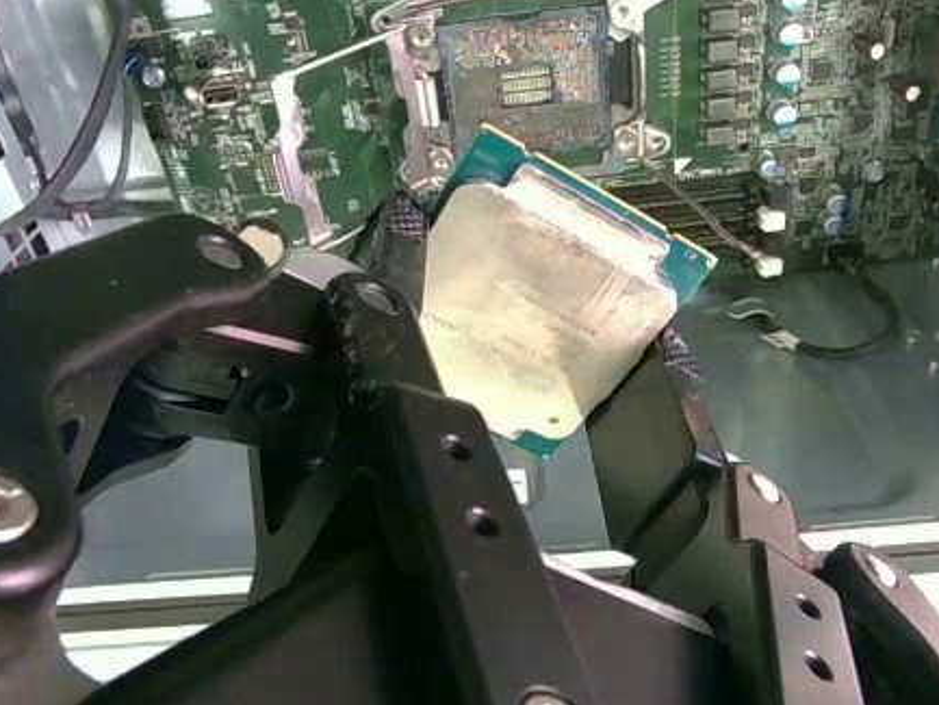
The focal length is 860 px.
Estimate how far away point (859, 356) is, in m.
0.309
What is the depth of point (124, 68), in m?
0.309
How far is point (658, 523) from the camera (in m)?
0.127
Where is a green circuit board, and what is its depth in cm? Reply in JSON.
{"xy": [736, 85], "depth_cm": 30.8}
